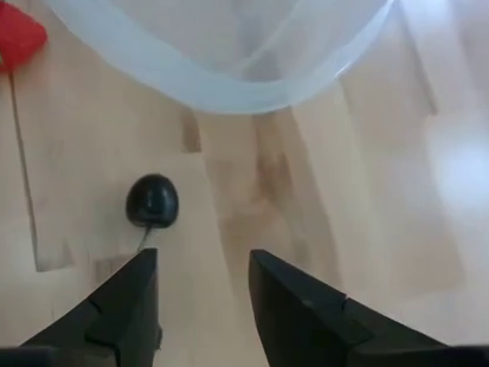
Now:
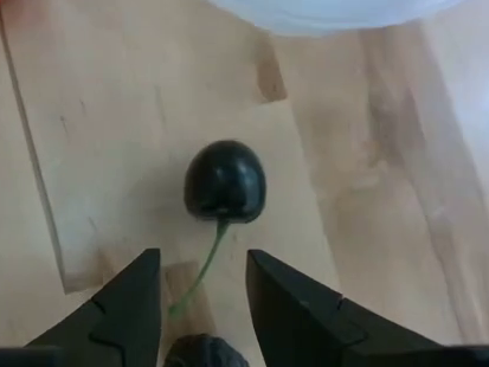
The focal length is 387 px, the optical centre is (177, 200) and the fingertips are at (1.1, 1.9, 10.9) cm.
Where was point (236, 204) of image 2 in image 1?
[158, 216]
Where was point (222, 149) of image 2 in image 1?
[152, 179]
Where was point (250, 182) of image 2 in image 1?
[169, 202]
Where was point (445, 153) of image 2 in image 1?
[306, 196]
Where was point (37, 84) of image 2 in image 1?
[32, 127]
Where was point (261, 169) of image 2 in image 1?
[176, 194]
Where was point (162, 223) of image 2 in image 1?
[109, 225]
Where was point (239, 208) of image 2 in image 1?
[160, 219]
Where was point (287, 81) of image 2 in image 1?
[202, 140]
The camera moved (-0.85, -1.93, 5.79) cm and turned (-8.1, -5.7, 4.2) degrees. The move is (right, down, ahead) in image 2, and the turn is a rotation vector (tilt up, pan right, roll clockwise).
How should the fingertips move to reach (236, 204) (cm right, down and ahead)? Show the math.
Same point in image 1: (158, 216)
Lens distortion: small
With the camera's turn undone = (158, 216) rotated by (8.1, 5.7, -4.2) degrees = (196, 161)
Disparity in y = 161 − 204 = -43 px
Pixels from centre = 161 − 200 = -39 px
Depth = (focal length × move down − pixels from centre × move ahead) ÷ disparity = (387 × (-1.93) − (-39) × 5.79) ÷ (-43) = (-746.91 − (-225.81)) ÷ (-43) = -521.1 ÷ (-43) = 12.1 cm
Right of the camera = (x − centre x) × depth ÷ focal length = (236 − 177) × 12.1 ÷ 387 = 1.8 cm
Down from the camera = (y − centre y) × depth ÷ focal length = (204 − 200) × 12.1 ÷ 387 = 0.1 cm
From the fingertips = (right, down, depth) − fingertips = (1.8, 0.1, 12.1) − (1.1, 1.9, 10.9) = (0.7, -1.8, 1.2) cm
Between the fingers? no
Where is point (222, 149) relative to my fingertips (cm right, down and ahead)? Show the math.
Same point in image 1: (152, 179)
Lens distortion: small
With the camera's turn undone = (152, 179) rotated by (8.1, 5.7, -4.2) degrees = (187, 124)
Disparity in x = 187 − 222 = -35 px
Pixels from centre = 187 − 177 = 10 px
Depth = (focal length × move right − pixels from centre × move ahead) ÷ disparity = (387 × (-0.85) − 10 × 5.79) ÷ (-35) = (-328.95 − 57.9) ÷ (-35) = -386.85 ÷ (-35) = 11.1 cm
Right of the camera = (x − centre x) × depth ÷ focal length = (222 − 177) × 11.1 ÷ 387 = 1.3 cm
Down from the camera = (y − centre y) × depth ÷ focal length = (149 − 200) × 11.1 ÷ 387 = -1.5 cm
From the fingertips = (right, down, depth) − fingertips = (1.3, -1.5, 11.1) − (1.1, 1.9, 10.9) = (0.2, -3.4, 0.2) cm
Between the fingers? no
